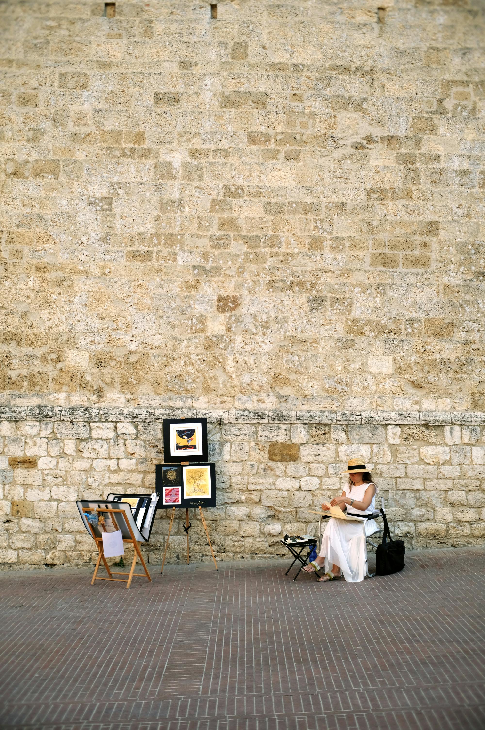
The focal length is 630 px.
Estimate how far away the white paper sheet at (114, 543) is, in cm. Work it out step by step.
Edges: (111, 532), (114, 556)
True size ~ 26.1 cm
Size in the image = sqrt((114 - 111)**2 + (556 - 532)**2) = 24 px
Depth = focal length * true size / size in the image = 630 * 26.1 / 24 = 685.1 cm
